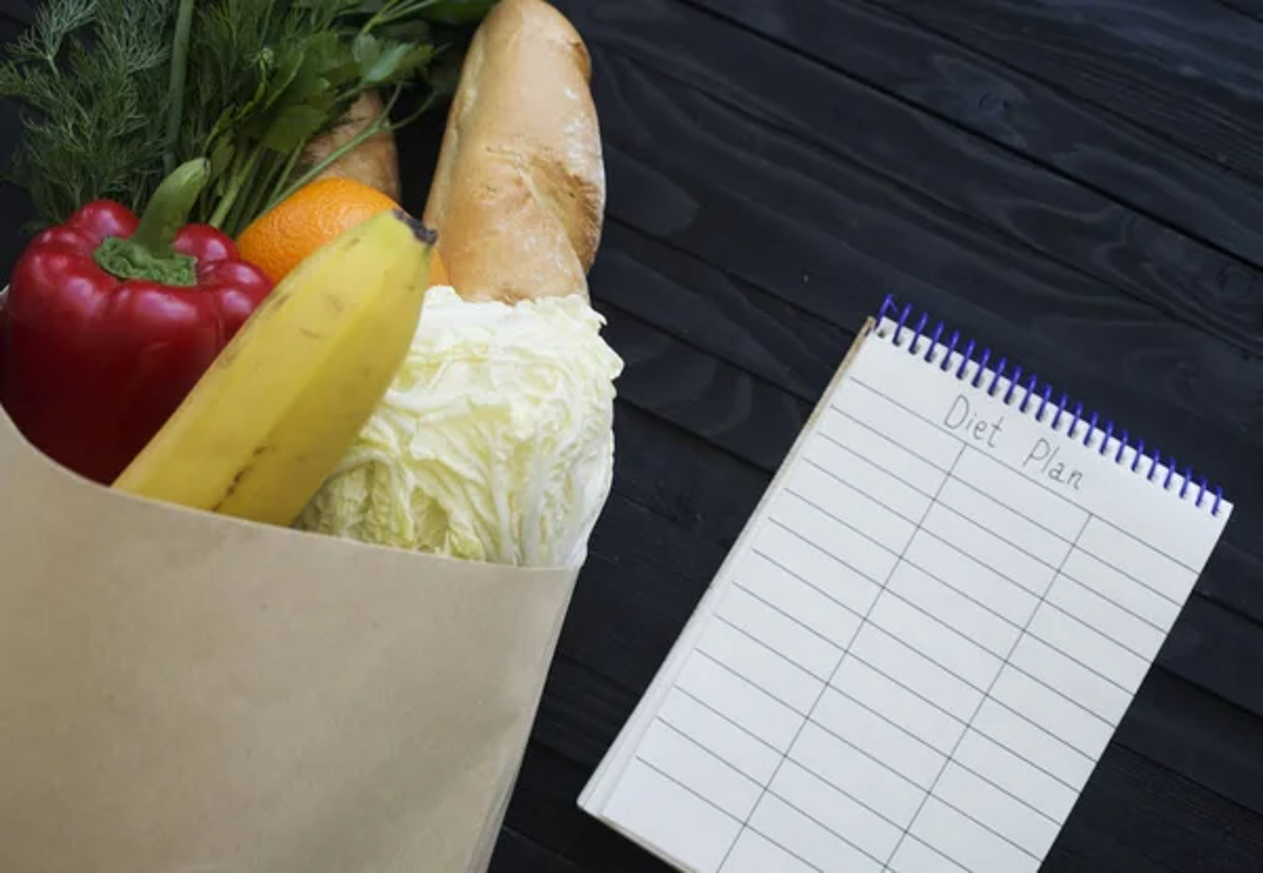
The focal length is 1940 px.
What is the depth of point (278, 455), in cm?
61.2
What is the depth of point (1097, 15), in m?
0.82
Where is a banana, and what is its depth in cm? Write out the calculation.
Position in the image: (295, 379)
Edges: (186, 505), (422, 228)
Span in the image = √((422 − 186)² + (505 − 228)²) = 364 px
Real span ≈ 11.4 cm
Distance = focal length × real span / span in the image = 1940 × 11.4 / 364 = 60.8 cm
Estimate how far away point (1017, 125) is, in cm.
82.0
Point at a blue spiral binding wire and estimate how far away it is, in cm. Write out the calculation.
Position in the image: (1043, 400)
Edges: (878, 312), (1219, 501)
Span in the image = √((1219 − 878)² + (501 − 312)²) = 390 px
Real span ≈ 16.0 cm
Distance = focal length × real span / span in the image = 1940 × 16.0 / 390 = 79.6 cm
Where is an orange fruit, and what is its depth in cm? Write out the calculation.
Position in the image: (308, 224)
Edges: (243, 257), (377, 190)
Span in the image = √((377 − 243)² + (257 − 190)²) = 150 px
Real span ≈ 5.6 cm
Distance = focal length × real span / span in the image = 1940 × 5.6 / 150 = 72.4 cm
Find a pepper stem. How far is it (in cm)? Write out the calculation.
Position in the image: (158, 232)
Edges: (131, 278), (205, 158)
Span in the image = √((205 − 131)² + (278 − 158)²) = 141 px
Real span ≈ 4.8 cm
Distance = focal length × real span / span in the image = 1940 × 4.8 / 141 = 66.0 cm
